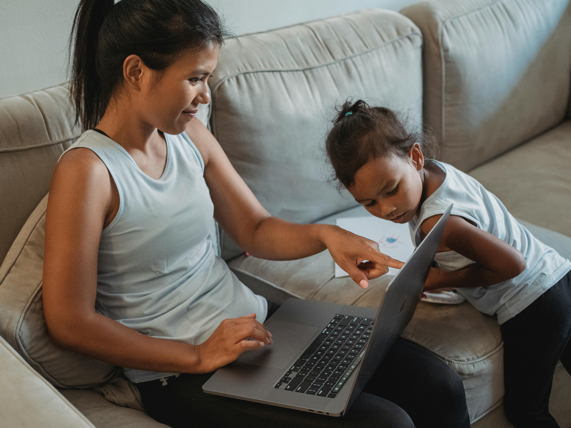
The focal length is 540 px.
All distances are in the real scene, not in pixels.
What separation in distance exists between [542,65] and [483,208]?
44.3 inches

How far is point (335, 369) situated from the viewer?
1.01m

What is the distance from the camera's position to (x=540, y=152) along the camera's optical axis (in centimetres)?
203

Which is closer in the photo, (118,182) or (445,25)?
(118,182)

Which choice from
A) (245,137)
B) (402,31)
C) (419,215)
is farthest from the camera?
(402,31)

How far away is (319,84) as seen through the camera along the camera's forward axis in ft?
5.31

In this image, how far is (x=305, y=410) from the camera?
3.05ft

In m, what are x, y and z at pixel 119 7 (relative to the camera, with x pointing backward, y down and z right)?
(-1.01, -0.38, -0.31)

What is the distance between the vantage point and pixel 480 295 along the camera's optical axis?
124 centimetres

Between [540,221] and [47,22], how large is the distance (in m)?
1.50

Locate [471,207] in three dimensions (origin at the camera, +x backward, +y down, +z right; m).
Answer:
(-1.15, -0.01, 0.39)

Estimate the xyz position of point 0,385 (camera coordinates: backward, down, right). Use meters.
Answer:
(-0.74, 0.24, -0.39)

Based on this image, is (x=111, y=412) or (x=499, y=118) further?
(x=499, y=118)

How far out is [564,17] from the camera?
2.08 m

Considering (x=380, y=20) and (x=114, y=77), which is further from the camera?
(x=380, y=20)

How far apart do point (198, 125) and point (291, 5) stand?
0.84 m

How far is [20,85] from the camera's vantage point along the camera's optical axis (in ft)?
4.63

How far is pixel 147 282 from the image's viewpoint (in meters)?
1.09

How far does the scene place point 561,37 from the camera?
207cm

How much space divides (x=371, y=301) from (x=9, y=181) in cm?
85

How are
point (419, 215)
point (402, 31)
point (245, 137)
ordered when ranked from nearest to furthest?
point (419, 215), point (245, 137), point (402, 31)

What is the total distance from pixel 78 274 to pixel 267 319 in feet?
1.55

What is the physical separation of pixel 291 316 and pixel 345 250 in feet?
0.72
